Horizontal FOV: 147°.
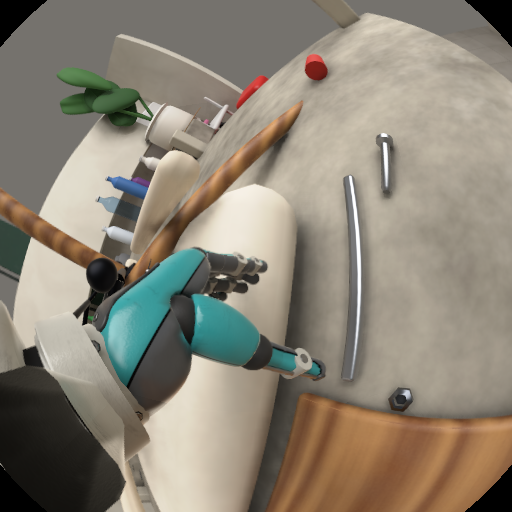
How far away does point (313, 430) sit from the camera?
0.129m

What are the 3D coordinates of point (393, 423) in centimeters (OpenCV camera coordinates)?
(10.2, 12.5, 8.4)

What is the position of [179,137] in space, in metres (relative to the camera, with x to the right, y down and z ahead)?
(-0.487, -0.754, 1.046)

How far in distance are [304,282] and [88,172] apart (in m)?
1.713

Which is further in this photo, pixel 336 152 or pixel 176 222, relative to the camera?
pixel 176 222

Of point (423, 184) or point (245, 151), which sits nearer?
point (423, 184)

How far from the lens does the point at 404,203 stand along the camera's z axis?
0.151m

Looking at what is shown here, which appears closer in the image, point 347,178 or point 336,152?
point 347,178

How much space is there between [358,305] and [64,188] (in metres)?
1.771

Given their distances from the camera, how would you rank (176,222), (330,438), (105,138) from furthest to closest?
(105,138)
(176,222)
(330,438)

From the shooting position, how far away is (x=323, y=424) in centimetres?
12.6

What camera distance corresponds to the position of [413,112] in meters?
0.146

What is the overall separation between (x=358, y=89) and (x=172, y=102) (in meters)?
2.462

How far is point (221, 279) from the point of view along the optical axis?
0.134 meters

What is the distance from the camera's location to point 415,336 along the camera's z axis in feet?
0.371

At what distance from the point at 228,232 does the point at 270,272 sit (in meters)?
0.055

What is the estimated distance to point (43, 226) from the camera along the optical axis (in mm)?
256

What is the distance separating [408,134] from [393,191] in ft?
0.279

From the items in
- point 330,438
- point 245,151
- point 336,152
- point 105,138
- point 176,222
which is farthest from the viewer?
point 105,138

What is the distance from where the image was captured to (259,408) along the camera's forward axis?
0.146 meters

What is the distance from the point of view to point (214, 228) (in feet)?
0.666

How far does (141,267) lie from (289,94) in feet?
1.918

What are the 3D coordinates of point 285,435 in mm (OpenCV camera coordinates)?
(34, 208, 163)
